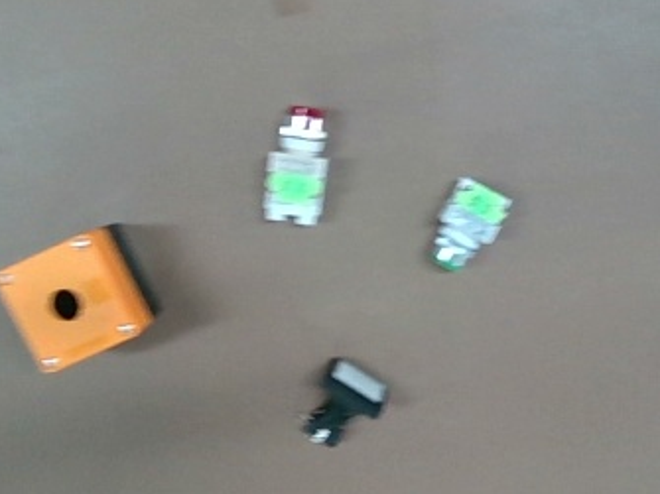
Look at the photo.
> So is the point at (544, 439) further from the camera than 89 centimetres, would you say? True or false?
false
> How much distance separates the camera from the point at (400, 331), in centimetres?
58.2 centimetres
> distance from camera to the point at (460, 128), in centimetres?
55.5 centimetres
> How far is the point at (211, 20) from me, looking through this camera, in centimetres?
55.1 centimetres
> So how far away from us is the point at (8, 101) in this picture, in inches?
22.4 inches
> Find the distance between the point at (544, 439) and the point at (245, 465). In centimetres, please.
23.7 centimetres
